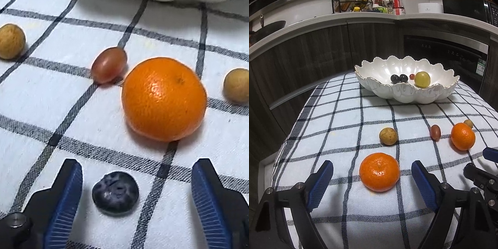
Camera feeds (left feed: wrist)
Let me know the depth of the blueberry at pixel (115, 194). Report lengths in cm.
12.6
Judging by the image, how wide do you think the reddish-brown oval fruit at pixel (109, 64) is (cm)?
1.9
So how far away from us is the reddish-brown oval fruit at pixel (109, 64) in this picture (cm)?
18.0
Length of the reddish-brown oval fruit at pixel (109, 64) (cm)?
2.8
